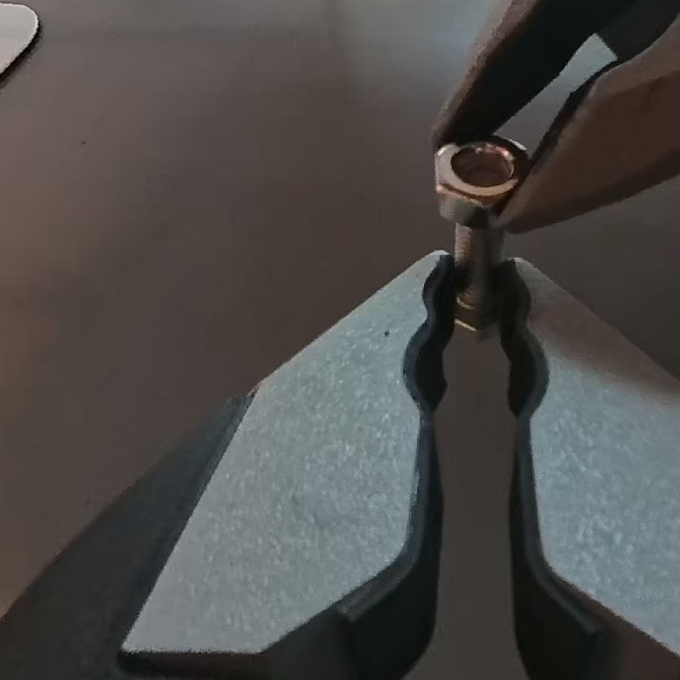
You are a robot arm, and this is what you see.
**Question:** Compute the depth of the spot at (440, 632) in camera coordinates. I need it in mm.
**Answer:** That's 169 mm.

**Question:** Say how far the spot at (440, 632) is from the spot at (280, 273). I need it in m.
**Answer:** Estimated: 0.129 m.

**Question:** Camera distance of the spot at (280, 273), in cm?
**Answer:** Around 24.7 cm.

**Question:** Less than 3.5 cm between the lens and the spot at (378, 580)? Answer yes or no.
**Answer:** no

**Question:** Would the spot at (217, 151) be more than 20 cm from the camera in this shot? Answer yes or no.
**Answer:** yes

